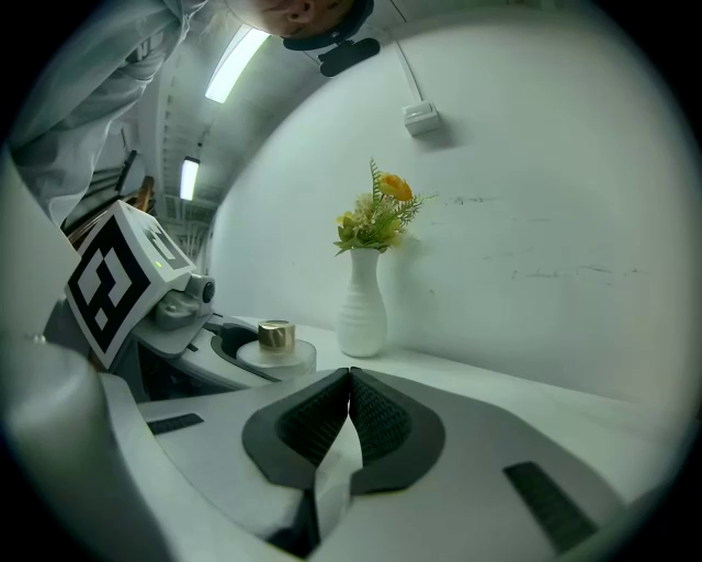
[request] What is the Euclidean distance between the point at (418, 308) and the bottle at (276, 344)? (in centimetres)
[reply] Approx. 28.3 centimetres
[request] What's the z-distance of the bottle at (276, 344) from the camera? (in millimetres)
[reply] Approx. 122 millimetres
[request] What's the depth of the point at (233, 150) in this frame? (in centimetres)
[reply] Approx. 156.3 centimetres
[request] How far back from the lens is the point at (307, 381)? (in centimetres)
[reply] Approx. 8.7 centimetres
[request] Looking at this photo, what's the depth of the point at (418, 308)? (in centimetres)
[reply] Approx. 32.6 centimetres
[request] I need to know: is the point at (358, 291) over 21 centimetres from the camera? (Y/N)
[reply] Y
